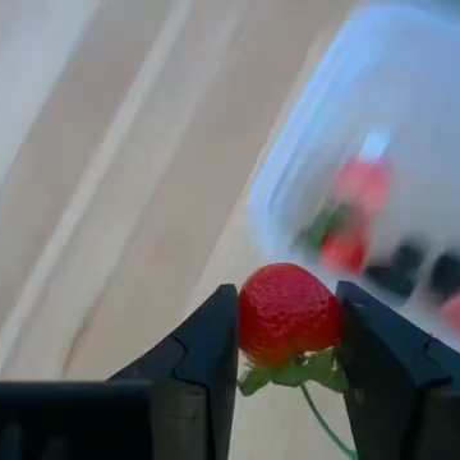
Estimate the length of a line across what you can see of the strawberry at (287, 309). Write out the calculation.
Real span ≈ 2.8 cm
Edges: (285, 263), (292, 385)
Span in the image = sqrt((292 - 285)^2 + (385 - 263)^2) = 122 px
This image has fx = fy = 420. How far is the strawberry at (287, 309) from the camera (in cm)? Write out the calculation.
Distance = focal length * real span / span in the image = 420 * 2.8 / 122 = 9.6 cm
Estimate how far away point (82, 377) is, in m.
0.234
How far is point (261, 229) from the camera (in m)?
0.239
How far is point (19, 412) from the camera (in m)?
0.034
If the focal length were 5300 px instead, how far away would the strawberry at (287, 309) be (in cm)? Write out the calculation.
Distance = focal length * real span / span in the image = 5300 * 2.8 / 122 = 121.6 cm
